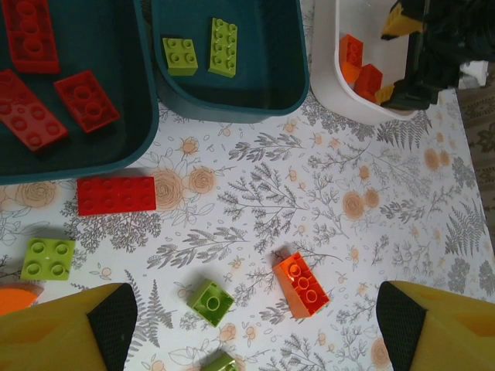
Query: Which way should the light green lego at <49, 256> slide to reach the farther side edge of the photo, left or right?
Result: right
Query: From the wrist camera's view, on which side of the gripper, right or left, could another object sit without sharing the green brick at <179, 49>'s side?
Result: right
Query: If the green brick at <179, 49> were pushed sideways until it fit snugly against the light green lego at <49, 256>, which way would it travel in the photo, left or right?
Result: left
